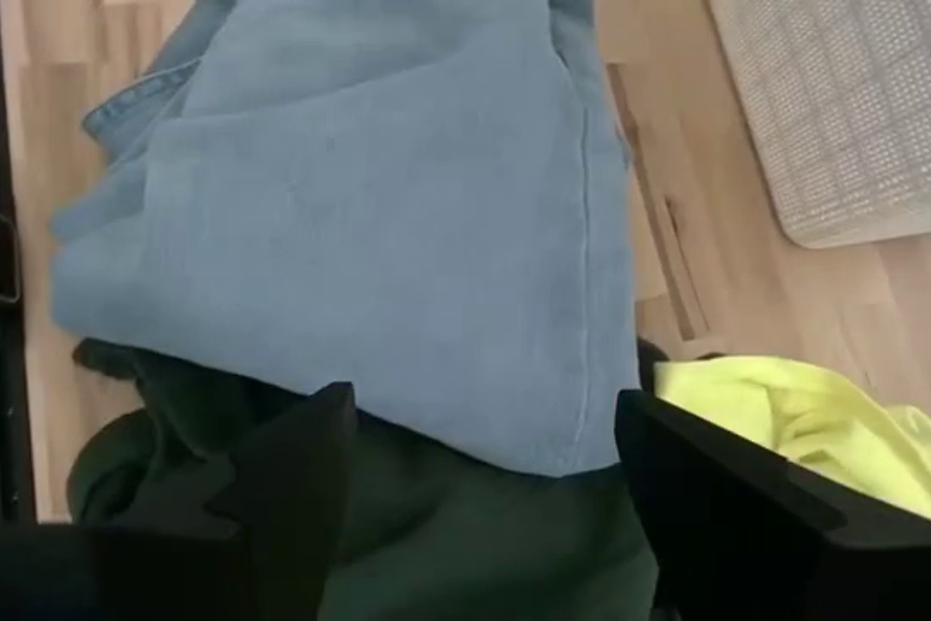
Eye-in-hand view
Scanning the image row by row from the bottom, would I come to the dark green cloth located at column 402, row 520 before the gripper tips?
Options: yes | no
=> yes
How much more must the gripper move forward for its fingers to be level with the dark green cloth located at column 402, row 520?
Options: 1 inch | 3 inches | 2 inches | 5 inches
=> 3 inches
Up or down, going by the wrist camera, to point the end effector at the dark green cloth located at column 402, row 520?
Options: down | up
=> down
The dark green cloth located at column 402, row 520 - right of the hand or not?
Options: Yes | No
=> No
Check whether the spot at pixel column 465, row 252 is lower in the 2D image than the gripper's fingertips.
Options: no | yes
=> no
